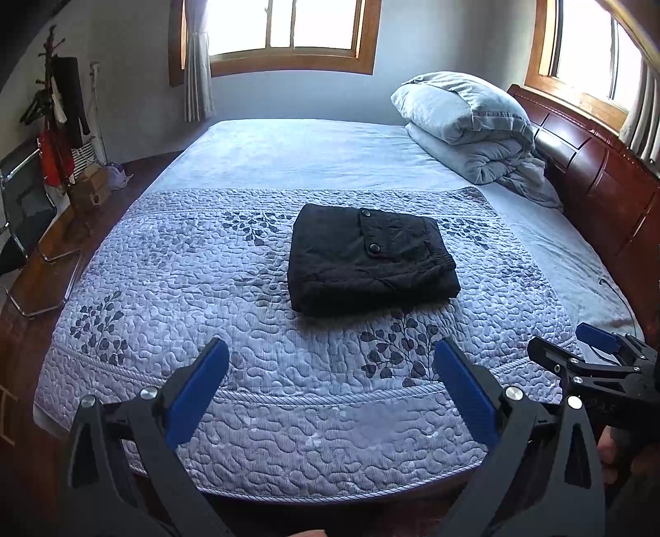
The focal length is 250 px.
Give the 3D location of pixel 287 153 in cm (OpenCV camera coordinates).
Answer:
(-18.1, -51.4, 99.1)

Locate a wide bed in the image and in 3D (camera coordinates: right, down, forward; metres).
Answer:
(288,157), at (-0.171, -0.486, 0.969)

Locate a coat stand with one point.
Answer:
(49, 60)

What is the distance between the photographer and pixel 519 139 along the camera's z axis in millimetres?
888

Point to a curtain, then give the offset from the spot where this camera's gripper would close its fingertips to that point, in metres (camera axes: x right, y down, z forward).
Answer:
(198, 74), offset (-0.908, -1.416, 1.049)

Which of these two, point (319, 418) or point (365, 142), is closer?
point (319, 418)

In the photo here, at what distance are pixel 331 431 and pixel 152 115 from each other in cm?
258.9

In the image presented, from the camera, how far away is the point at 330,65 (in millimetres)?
1546

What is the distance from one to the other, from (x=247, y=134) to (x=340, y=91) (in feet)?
3.508

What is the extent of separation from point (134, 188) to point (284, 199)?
6.142ft

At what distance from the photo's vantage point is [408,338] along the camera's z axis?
432mm

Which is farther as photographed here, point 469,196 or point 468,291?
point 469,196

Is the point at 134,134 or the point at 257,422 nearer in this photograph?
the point at 257,422

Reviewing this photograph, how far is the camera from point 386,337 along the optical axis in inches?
16.93

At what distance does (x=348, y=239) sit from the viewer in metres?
0.480

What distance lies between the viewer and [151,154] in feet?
5.900

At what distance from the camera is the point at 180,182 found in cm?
78.3

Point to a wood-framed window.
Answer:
[288, 37]

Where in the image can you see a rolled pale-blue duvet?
[466, 120]

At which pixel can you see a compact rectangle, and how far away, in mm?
(366, 264), 453 mm

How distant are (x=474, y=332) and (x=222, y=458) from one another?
487 millimetres

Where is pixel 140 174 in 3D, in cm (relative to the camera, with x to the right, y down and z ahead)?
(-179.3, -95.3, 180.5)

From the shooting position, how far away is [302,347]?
1.320 ft
